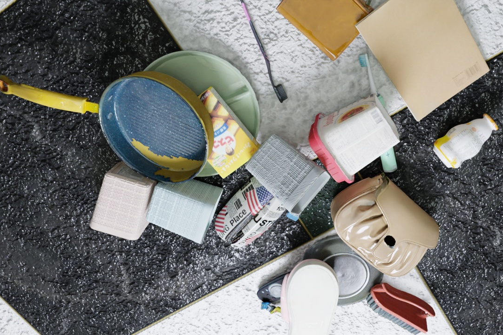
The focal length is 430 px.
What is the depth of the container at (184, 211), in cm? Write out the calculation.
Edges: (152, 195), (213, 216)
Real size across the view ≈ 12.1 cm
Size in the image = √((213 - 152)² + (216 - 195)²) = 65 px
Distance from the camera = focal length · real size / size in the image = 430 · 12.1 / 65 = 80.0 cm
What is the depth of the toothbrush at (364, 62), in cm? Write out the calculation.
Edges: (365, 53), (391, 172)
Real size across the view ≈ 21.7 cm
Size in the image = √((391 - 365)² + (172 - 53)²) = 122 px
Distance from the camera = focal length · real size / size in the image = 430 · 21.7 / 122 = 76.5 cm
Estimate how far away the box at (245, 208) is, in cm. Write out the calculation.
Edges: (222, 240), (270, 192)
Real size across the view ≈ 13.0 cm
Size in the image = √((270 - 222)² + (240 - 192)²) = 68 px
Distance from the camera = focal length · real size / size in the image = 430 · 13.0 / 68 = 82.2 cm
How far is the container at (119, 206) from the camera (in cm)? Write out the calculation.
Edges: (124, 163), (103, 232)
Real size across the view ≈ 13.4 cm
Size in the image = √((124 - 103)² + (232 - 163)²) = 72 px
Distance from the camera = focal length · real size / size in the image = 430 · 13.4 / 72 = 80.0 cm
